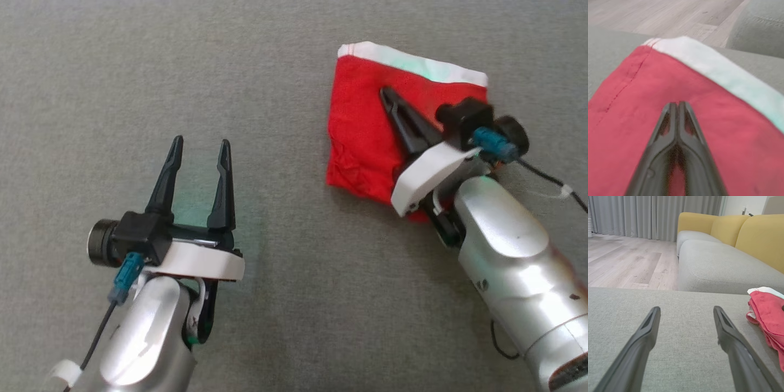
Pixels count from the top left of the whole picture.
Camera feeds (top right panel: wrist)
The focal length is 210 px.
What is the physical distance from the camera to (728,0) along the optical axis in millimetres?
1363

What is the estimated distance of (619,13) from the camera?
1.364 meters

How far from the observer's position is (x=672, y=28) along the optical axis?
3.748ft

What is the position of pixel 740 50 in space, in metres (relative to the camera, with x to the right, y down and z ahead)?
(0.110, -0.097, 0.435)

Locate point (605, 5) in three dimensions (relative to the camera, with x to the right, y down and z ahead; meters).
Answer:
(-0.595, -0.682, 1.523)

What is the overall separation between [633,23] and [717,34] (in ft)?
1.709

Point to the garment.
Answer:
(605, 162)

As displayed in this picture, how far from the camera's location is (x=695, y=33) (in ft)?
3.498

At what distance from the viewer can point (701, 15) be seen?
1228 mm

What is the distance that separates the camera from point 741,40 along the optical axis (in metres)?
0.427

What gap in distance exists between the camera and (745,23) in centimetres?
42.3

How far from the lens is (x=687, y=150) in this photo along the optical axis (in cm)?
7.5
